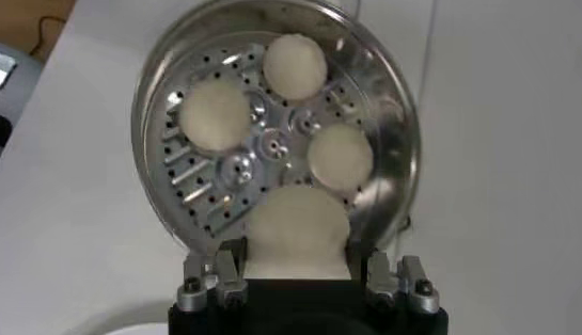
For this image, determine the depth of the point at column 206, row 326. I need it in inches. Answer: I'd estimate 5.2 inches.
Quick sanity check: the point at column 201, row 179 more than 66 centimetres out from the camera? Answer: No.
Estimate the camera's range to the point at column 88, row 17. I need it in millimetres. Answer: I'd estimate 507 millimetres.
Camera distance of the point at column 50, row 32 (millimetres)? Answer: Around 1184 millimetres.
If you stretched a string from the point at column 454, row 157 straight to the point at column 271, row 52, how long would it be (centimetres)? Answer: About 33.7 centimetres apart.
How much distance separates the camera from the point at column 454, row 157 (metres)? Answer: 0.550 metres, roughly.
